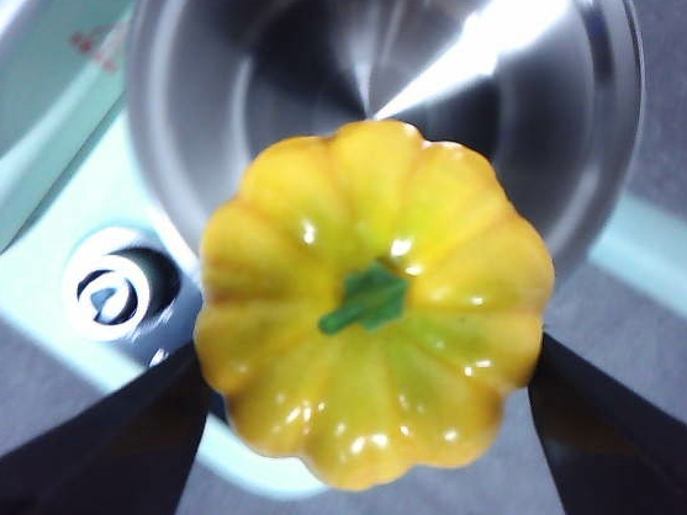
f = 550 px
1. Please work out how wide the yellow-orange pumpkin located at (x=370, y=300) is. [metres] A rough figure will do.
~0.07 m.
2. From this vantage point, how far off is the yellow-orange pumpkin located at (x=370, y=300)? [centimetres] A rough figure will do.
~11 cm.
